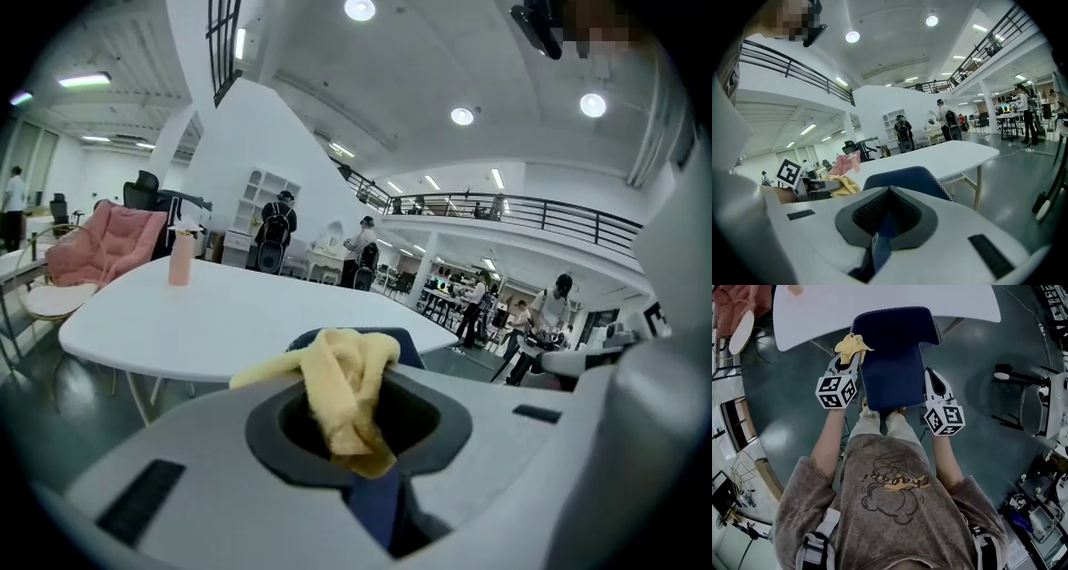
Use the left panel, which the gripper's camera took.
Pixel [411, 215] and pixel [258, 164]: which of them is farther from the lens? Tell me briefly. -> Pixel [411, 215] is farther.
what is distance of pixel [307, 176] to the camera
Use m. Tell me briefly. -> The depth is 2.92 meters.
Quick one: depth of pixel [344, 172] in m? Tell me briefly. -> Somewhere near 5.01 meters.
